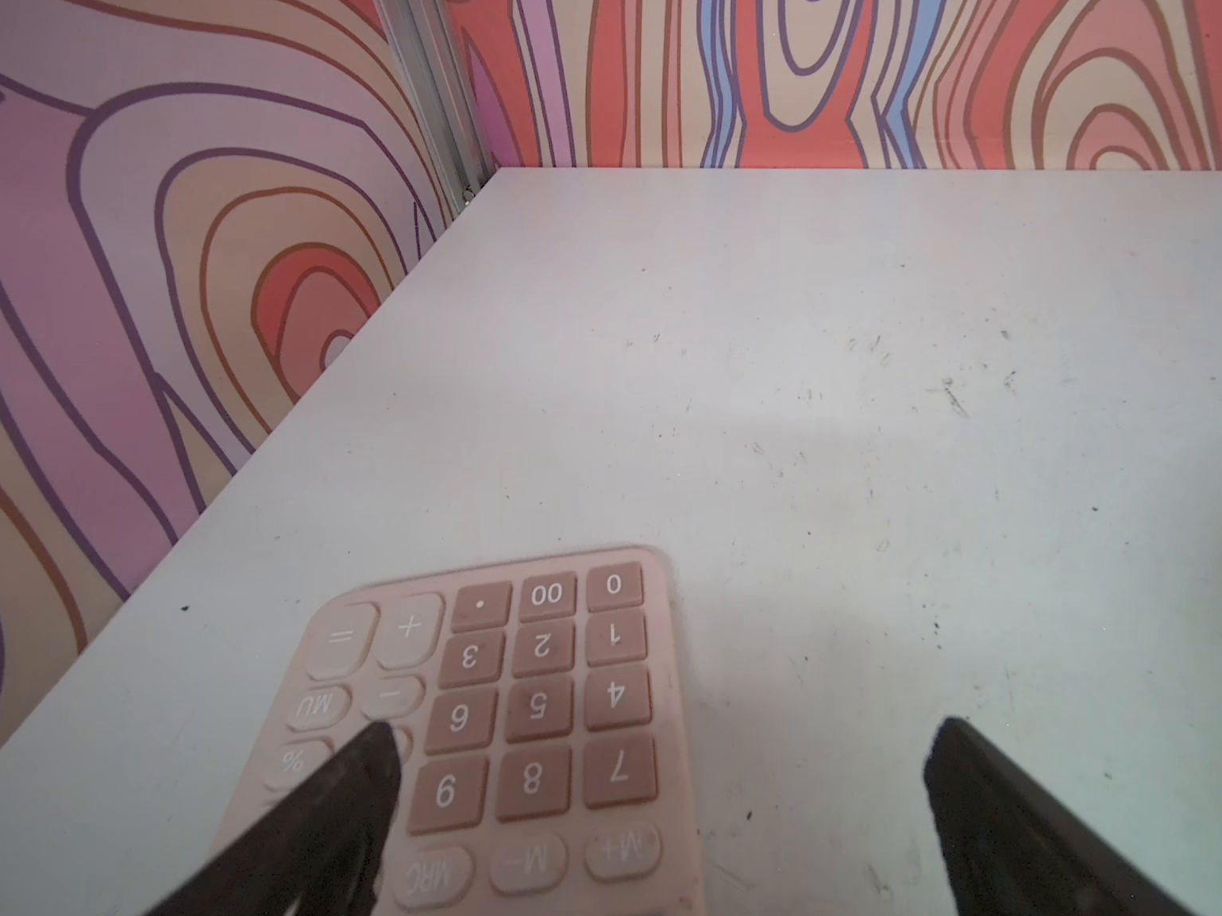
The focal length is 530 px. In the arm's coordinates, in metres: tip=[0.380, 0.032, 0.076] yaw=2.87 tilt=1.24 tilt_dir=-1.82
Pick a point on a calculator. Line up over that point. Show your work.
Calculator: pixel (514, 664)
Where the gripper would land: (669, 823)
Gap right in the image: about -0.045 m
Gap up in the image: about 0.038 m
Image right, in the arm's axes = (cos(yaw), sin(yaw)) = (cos(2.87), sin(2.87)) = (-0.963, 0.268)
Image up, in the arm's axes = (-sin(yaw), cos(yaw)) = (-0.268, -0.963)
Move = gap right * image right + gap up * image up = -0.045 * (-0.963, 0.268) + 0.038 * (-0.268, -0.963) = (0.033, -0.049) m
New position = tip + move = (0.380, 0.032) + (0.033, -0.049) = (0.413, -0.017) m
Distance to move = sqrt(0.033^2 + (-0.049)^2) = 0.059 m
Lined up already (within 0.02 m)? 0.059 >= 0.02, so no
